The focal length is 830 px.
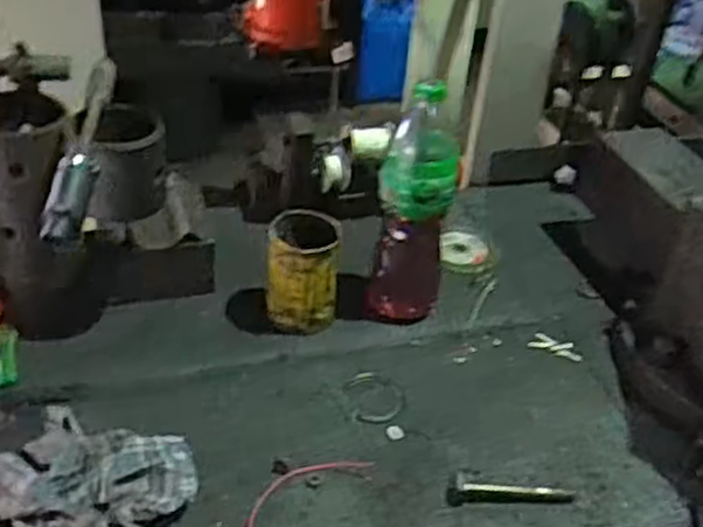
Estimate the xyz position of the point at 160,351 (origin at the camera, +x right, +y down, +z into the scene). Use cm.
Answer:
(-20.0, 9.2, 87.2)

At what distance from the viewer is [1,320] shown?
887mm

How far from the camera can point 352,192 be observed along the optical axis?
3.463ft

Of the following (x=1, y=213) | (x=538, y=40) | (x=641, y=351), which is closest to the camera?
(x=1, y=213)

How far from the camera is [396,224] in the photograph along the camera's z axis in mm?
889

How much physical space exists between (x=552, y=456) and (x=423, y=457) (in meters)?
0.128

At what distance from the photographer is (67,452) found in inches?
28.10

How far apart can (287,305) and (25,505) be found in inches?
13.05

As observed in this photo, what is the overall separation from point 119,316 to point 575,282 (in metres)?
0.558

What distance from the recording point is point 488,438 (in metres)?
0.822

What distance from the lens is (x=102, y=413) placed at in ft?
2.632

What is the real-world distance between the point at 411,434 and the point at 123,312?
1.114 ft

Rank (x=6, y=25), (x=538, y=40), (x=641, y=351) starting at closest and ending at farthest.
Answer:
(x=641, y=351) → (x=6, y=25) → (x=538, y=40)

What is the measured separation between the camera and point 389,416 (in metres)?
0.833

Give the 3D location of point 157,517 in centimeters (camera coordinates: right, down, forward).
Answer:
(-16.5, 21.6, 70.6)

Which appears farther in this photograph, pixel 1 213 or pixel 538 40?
pixel 538 40

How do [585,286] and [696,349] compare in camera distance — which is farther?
[585,286]

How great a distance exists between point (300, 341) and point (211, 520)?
9.54 inches

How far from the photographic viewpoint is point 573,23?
1.441 metres

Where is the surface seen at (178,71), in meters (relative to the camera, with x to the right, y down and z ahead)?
(-0.583, -0.645, 2.816)

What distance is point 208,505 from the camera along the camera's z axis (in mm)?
734

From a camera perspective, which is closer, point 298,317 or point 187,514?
point 187,514

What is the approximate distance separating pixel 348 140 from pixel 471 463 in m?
0.441
